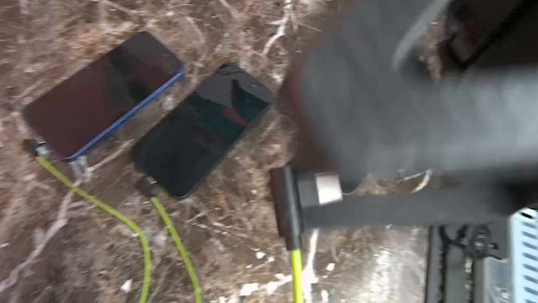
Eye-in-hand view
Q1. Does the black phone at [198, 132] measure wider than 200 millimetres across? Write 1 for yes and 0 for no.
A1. 0

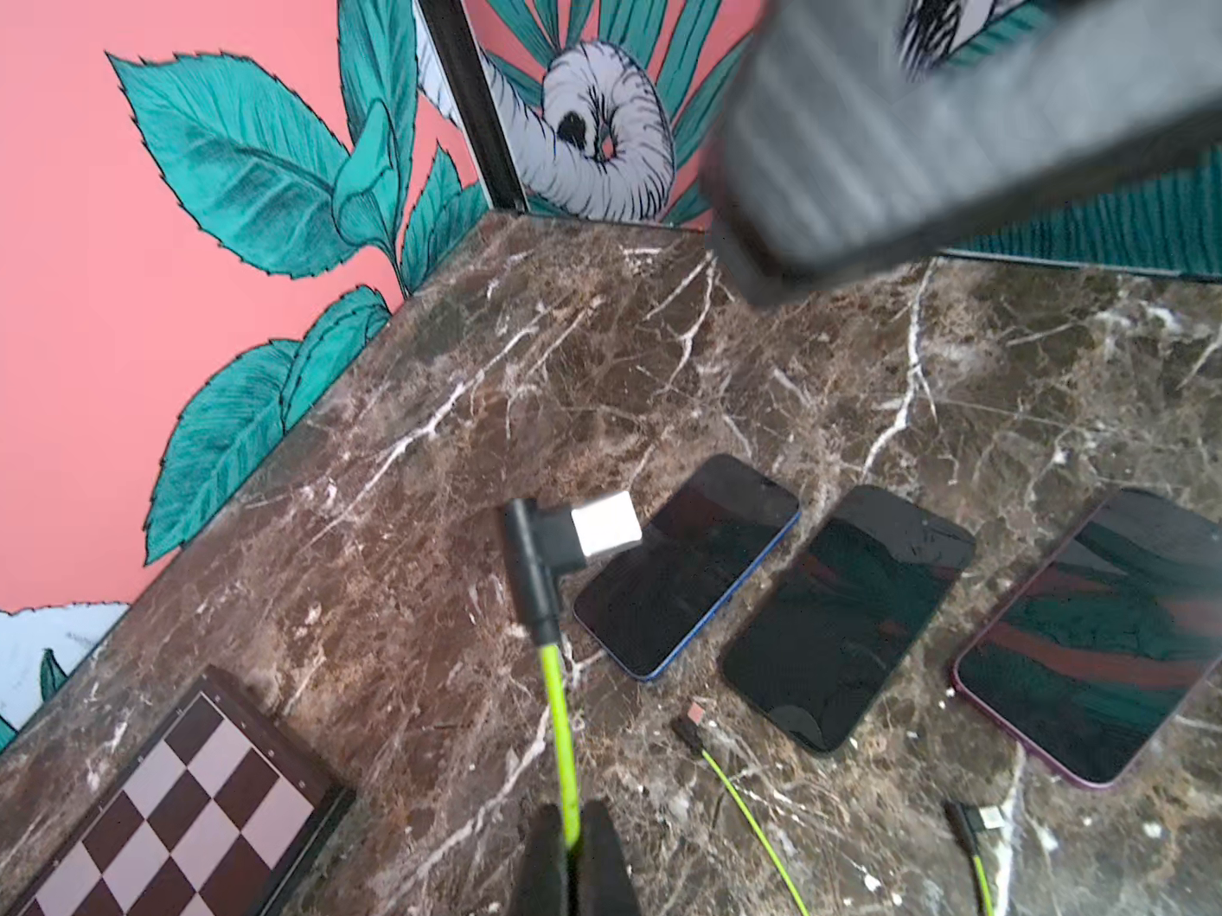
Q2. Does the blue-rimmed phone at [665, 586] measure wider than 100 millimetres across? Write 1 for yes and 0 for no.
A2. 0

